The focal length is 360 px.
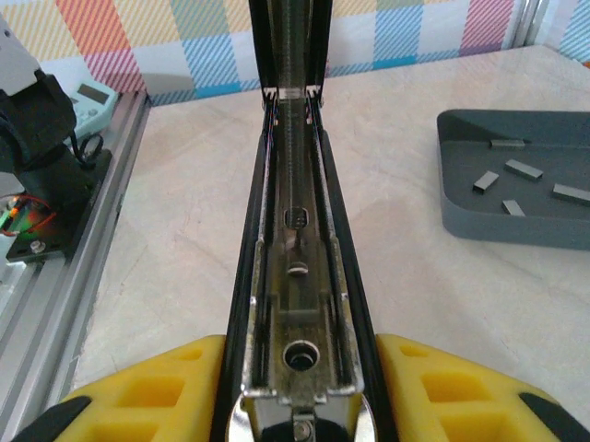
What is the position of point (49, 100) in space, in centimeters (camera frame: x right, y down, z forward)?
(-24.4, -12.3, 36.3)

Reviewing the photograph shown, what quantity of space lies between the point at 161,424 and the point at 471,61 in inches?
28.64

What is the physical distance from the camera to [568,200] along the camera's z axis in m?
0.355

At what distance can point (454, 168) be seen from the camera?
1.361 ft

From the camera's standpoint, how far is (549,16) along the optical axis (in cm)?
63.9

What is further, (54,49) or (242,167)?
(54,49)

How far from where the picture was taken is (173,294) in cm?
33.1

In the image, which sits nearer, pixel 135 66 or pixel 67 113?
pixel 67 113

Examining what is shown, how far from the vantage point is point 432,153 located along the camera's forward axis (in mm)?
445

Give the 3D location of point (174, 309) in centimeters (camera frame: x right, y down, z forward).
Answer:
(-10.2, 7.7, 31.9)

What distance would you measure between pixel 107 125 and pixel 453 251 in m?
0.532

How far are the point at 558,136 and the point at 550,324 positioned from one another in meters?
0.258

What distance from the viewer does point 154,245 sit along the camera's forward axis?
379 millimetres

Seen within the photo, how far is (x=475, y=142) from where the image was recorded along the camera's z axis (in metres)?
0.447

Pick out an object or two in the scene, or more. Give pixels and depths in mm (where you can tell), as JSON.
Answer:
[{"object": "dark grey tray", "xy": [461, 215], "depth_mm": 319}, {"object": "black lid", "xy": [288, 41]}, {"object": "staples", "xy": [524, 168], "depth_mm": 388}, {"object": "stapler", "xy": [295, 230]}, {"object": "bench", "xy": [175, 230], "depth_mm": 392}]

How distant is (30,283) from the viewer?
359 mm

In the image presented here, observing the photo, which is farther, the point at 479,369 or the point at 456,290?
the point at 456,290

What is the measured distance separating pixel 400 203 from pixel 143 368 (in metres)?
0.349
